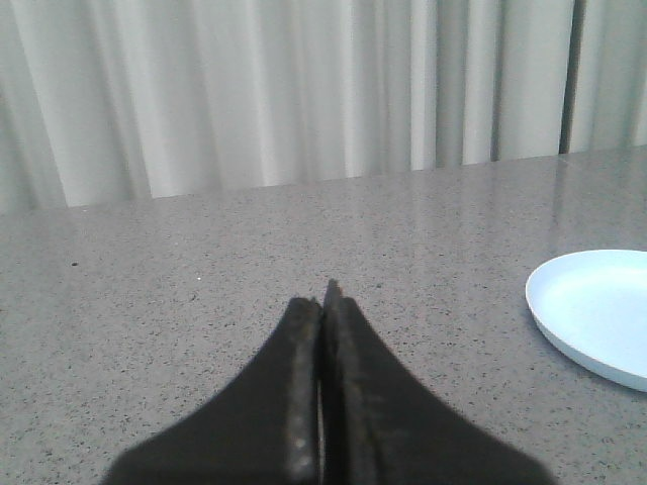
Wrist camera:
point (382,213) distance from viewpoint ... 64.4 centimeters
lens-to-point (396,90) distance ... 75.9 centimeters
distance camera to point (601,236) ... 53.6 centimeters
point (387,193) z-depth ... 71.2 centimeters
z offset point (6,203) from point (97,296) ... 25.5 centimeters
